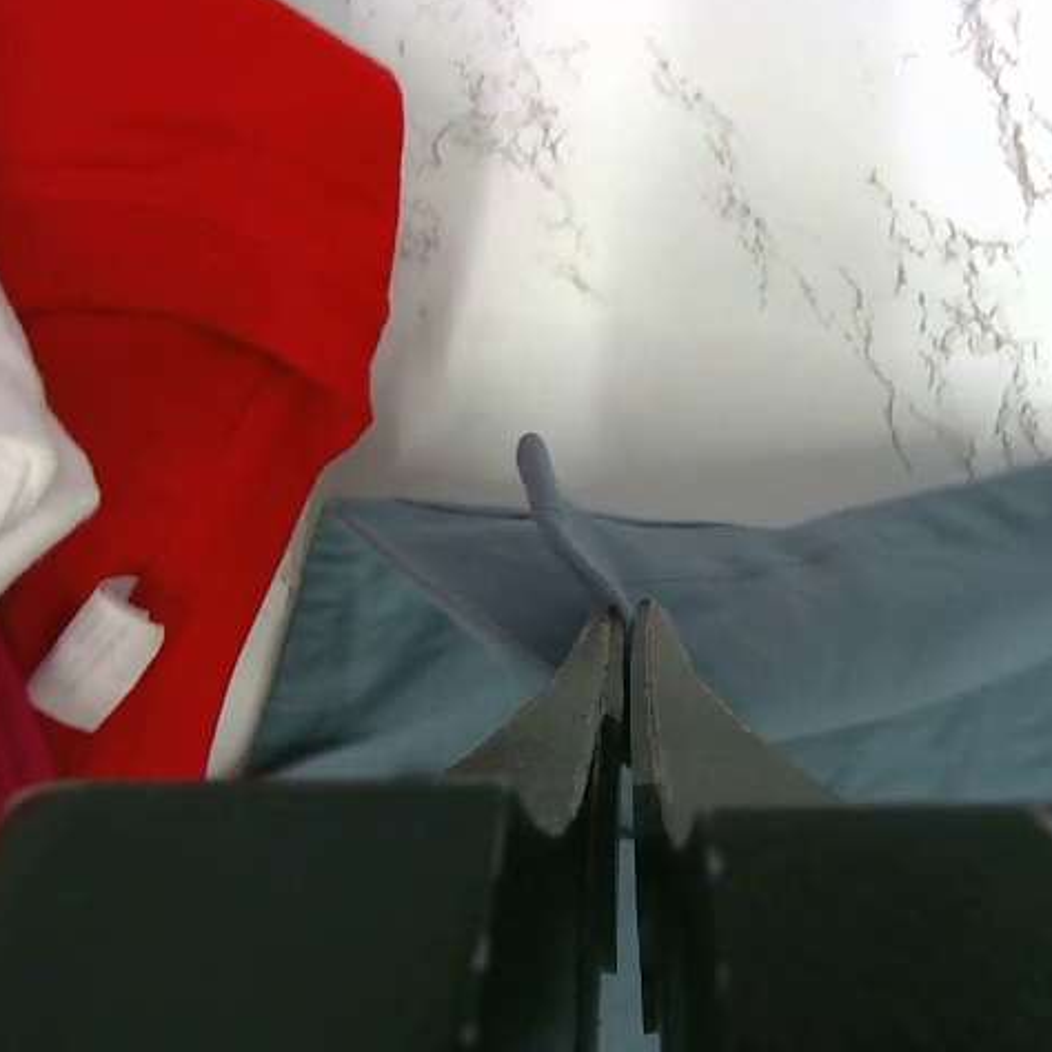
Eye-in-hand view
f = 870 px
Query: If the photo were mistakenly rotated 180 degrees and then flipped top-to-bottom, which side of centre would the red t-shirt located at [174, 158] be on, right or left?
Result: Right.
Query: Counting pixel columns from the left edge, does the red t-shirt located at [174, 158] come before the middle column?
Result: Yes.
